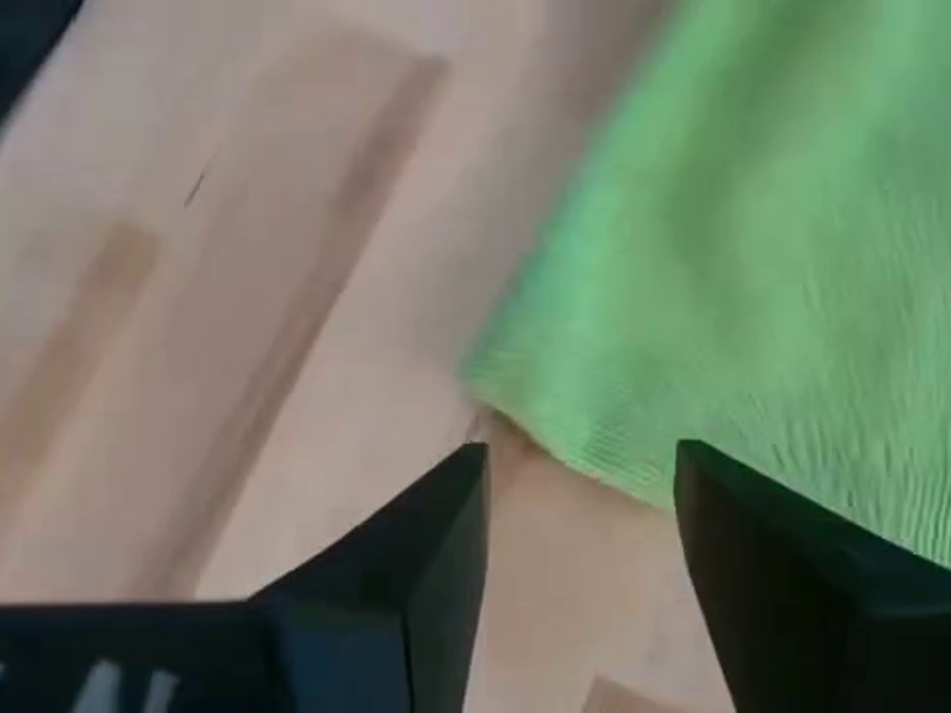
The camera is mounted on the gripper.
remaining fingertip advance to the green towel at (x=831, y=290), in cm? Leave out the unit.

3.7

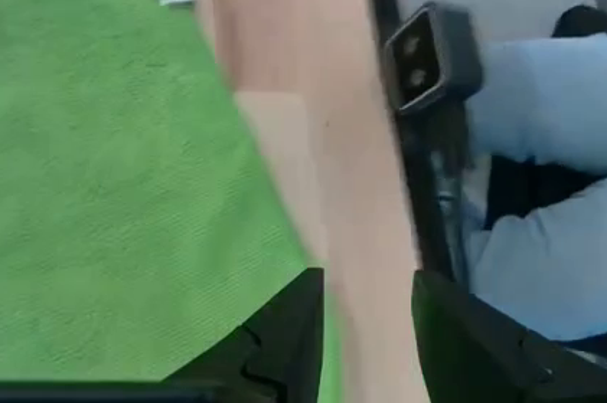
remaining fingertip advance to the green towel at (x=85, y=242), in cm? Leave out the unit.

8.2

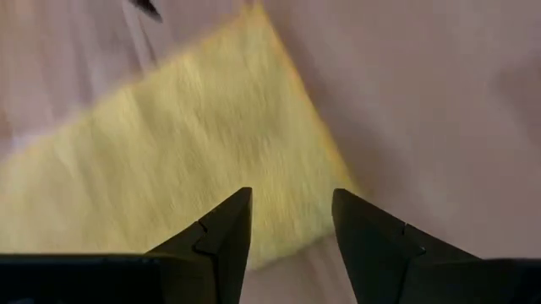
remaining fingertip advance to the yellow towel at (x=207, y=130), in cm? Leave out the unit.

6.7

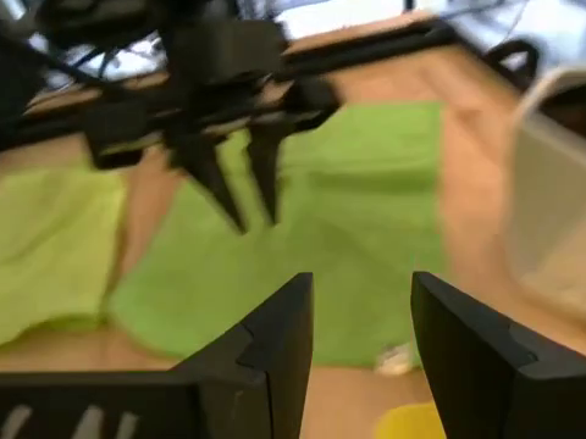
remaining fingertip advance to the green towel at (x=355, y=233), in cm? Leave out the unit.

22.2

